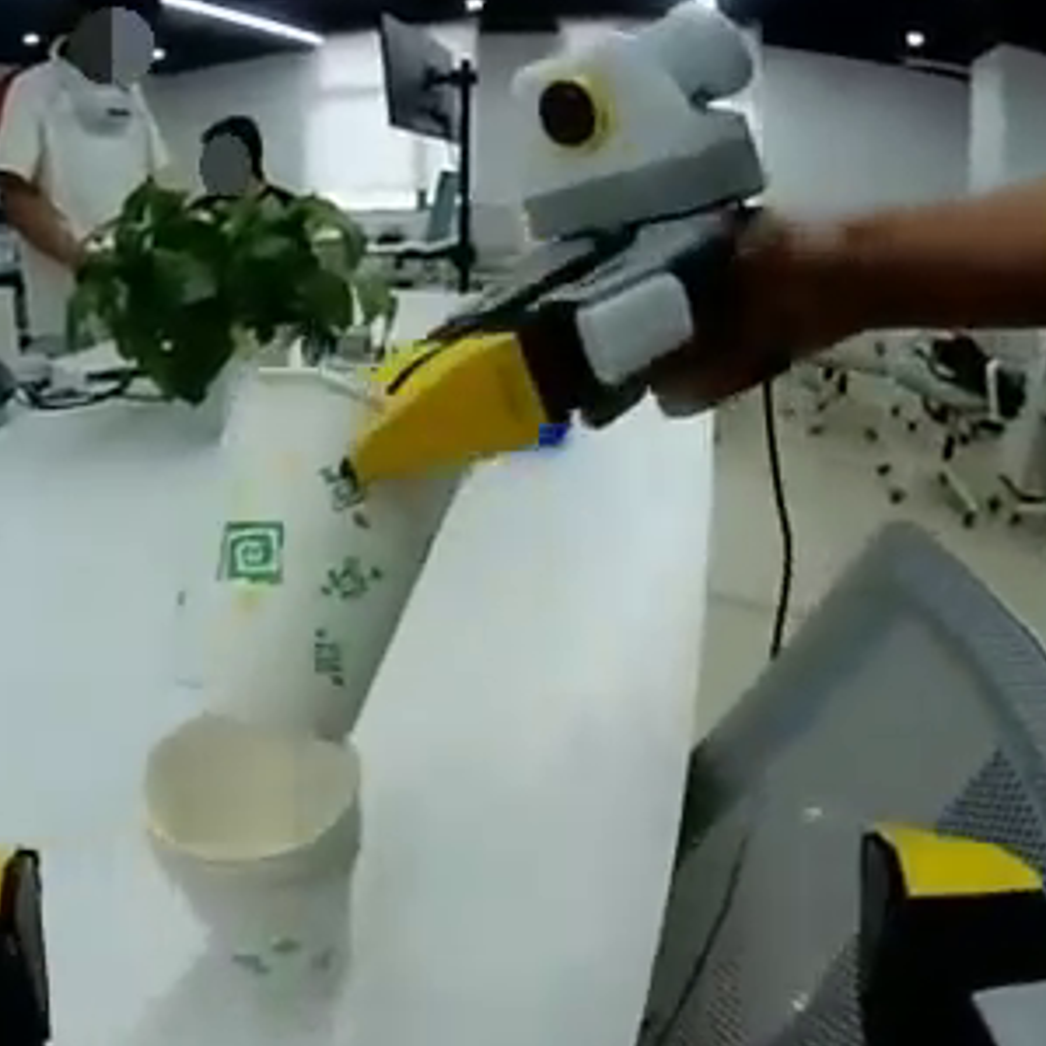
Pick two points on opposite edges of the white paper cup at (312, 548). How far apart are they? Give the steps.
Actual size: about 8.9 cm
Edge pixels: (260, 721), (363, 386)
Apparent size = sqrt((363 - 260)^2 + (721 - 386)^2) = 350 px
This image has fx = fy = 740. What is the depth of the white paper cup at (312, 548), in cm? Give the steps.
Depth = focal length * actual size / apparent size = 740 * 8.9 / 350 = 18.8 cm
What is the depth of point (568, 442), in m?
0.883
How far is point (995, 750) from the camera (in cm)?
20.7
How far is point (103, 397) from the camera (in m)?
1.035
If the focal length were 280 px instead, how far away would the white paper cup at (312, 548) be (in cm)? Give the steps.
Depth = focal length * actual size / apparent size = 280 * 8.9 / 350 = 7.1 cm
